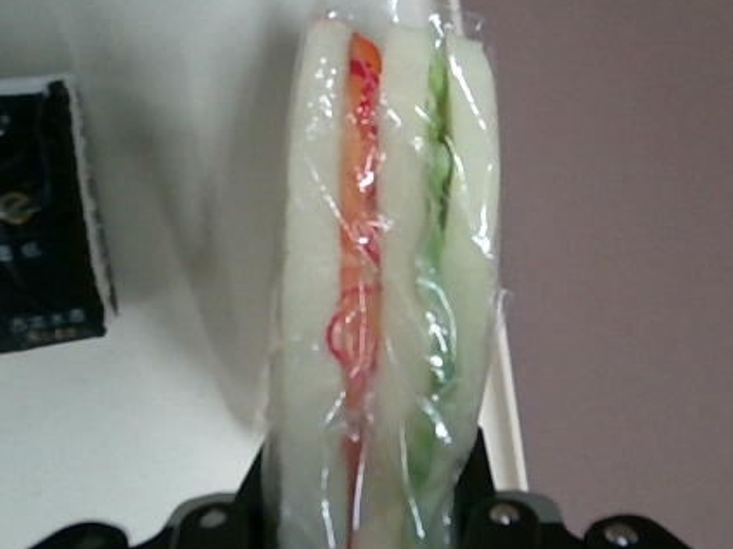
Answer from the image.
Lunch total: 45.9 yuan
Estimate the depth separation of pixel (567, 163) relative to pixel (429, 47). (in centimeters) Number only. 10
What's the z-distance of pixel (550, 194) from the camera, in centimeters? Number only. 25
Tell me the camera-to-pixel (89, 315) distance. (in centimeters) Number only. 19
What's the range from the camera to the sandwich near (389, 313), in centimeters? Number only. 13
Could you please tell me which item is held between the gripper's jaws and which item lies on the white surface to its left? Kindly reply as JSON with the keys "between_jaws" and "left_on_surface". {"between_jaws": "wrapped sandwich", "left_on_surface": "black packet"}
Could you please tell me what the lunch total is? 45.9 yuan
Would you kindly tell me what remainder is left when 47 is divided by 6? The remainder is 5 when 47 is divided by 6.
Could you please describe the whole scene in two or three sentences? A sandwich with white bread and layers of red, orange and green filling is wrapped in clear plastic and sits between the black jaws of a gripper. A black packet with pale printing lies on the white surface to the left. The area on the right is a plain, dull mauve-brown.
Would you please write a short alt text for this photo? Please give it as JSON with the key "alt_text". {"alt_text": "A sandwich in clear plastic wrap at a black gripper, with a black packet on a white surface nearby."}
